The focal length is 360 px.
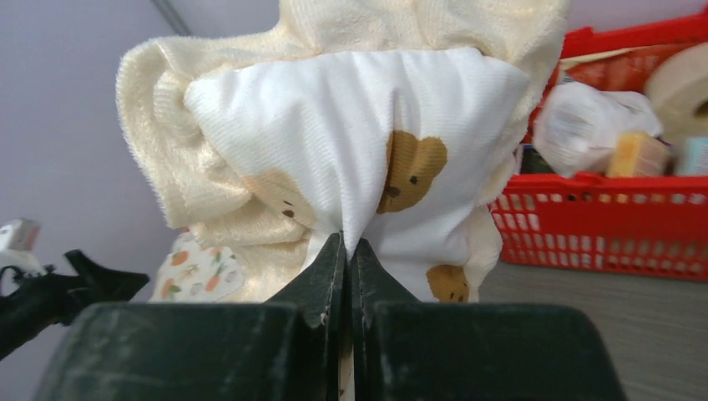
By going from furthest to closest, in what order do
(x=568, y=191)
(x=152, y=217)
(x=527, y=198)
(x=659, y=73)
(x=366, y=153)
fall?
1. (x=152, y=217)
2. (x=659, y=73)
3. (x=527, y=198)
4. (x=568, y=191)
5. (x=366, y=153)

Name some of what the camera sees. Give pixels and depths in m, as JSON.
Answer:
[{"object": "tape roll", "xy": [681, 83], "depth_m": 0.454}, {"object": "red basket", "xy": [601, 225], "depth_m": 0.443}, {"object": "white bag", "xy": [584, 113], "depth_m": 0.463}, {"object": "yellow block", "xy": [639, 154], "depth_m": 0.430}, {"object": "orange-print cushion", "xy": [196, 267], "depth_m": 0.660}, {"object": "grey table", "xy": [634, 326], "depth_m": 0.477}]

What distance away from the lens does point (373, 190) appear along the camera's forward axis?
131 millimetres

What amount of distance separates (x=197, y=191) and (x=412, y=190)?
0.278 feet

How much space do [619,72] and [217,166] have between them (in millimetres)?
644

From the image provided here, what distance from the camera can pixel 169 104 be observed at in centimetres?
13.7

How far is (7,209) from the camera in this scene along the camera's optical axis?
0.652 metres

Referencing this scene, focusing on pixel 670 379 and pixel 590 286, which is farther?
pixel 590 286

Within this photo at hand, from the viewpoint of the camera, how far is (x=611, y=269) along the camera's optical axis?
0.520 metres

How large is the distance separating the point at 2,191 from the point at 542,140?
920 mm

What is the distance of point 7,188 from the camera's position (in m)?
0.651

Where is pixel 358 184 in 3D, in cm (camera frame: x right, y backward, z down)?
(0.1, -13.0, -0.6)

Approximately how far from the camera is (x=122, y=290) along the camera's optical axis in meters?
0.502

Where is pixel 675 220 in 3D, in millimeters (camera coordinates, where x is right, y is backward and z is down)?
(355, -398, 20)

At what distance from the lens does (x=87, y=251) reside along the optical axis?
2.491 ft

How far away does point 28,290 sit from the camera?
0.435 metres

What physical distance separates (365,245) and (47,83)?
85.3 centimetres

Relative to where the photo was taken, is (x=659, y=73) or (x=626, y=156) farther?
(x=659, y=73)
